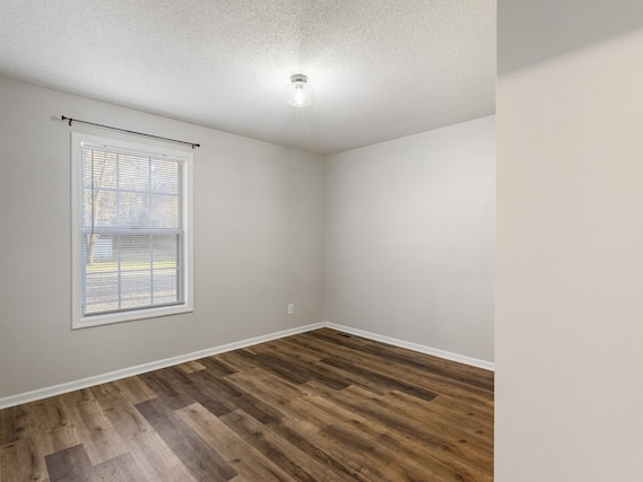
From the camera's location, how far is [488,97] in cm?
300

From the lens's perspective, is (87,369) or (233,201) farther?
(233,201)

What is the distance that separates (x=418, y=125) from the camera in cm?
375

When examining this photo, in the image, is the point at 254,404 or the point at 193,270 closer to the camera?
the point at 254,404

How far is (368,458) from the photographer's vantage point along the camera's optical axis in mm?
2043

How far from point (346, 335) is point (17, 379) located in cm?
339

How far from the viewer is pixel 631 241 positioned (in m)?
0.79

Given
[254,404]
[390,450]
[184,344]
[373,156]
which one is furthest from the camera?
[373,156]

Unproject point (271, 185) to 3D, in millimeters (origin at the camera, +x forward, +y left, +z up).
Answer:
(4464, 657, 731)

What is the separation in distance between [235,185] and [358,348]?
8.13 feet

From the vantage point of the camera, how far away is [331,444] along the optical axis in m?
2.19

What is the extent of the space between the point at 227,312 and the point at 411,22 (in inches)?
133

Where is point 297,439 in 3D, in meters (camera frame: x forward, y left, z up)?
(2.24, 0.16, -1.32)

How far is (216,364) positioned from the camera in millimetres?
3568

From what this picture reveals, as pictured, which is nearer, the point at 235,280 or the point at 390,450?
the point at 390,450

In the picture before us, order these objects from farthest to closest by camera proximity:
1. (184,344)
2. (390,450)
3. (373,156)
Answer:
(373,156) > (184,344) > (390,450)

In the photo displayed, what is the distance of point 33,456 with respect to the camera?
6.76ft

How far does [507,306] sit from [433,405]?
206cm

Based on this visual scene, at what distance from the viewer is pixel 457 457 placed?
2.06m

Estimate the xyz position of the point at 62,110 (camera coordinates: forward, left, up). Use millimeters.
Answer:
(2879, 2207, 1117)

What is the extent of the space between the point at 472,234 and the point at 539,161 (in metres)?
2.83

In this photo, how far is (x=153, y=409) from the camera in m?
2.64

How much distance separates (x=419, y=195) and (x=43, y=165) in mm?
3668
